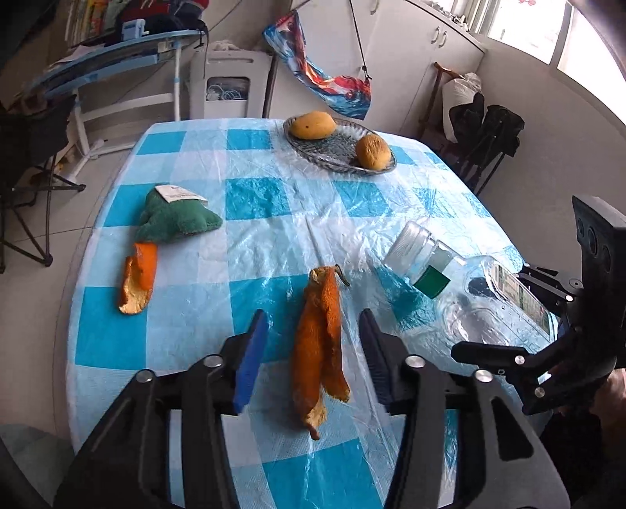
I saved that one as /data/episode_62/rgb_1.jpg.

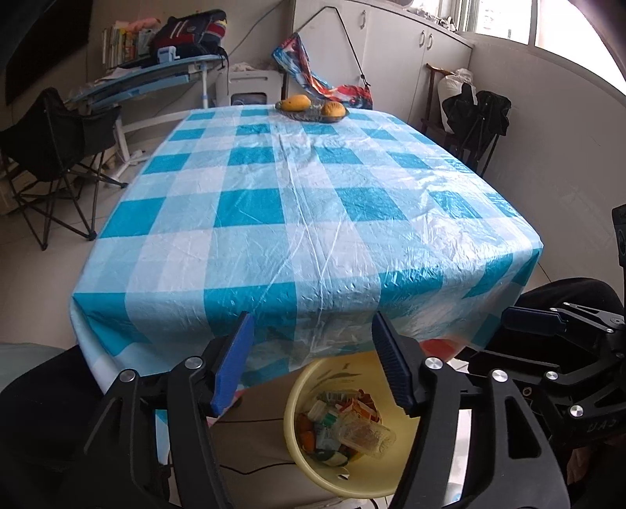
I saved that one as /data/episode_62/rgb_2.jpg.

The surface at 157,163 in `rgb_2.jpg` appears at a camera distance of 24.4 centimetres.
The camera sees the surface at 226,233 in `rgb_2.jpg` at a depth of 16.5 centimetres.
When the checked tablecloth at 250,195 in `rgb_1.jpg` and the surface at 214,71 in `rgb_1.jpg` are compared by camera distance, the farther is the surface at 214,71 in `rgb_1.jpg`.
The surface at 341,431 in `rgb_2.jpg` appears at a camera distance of 34.5 centimetres.
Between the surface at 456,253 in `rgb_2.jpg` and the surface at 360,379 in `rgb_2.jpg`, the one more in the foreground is the surface at 456,253 in `rgb_2.jpg`.
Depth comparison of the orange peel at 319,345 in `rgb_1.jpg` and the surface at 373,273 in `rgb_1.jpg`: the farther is the surface at 373,273 in `rgb_1.jpg`.
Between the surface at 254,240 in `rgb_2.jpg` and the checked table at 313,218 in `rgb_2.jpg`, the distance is 5.1 centimetres.
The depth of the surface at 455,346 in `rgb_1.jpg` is 12.6 centimetres.
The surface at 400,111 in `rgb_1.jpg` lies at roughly 113.7 centimetres from the camera.
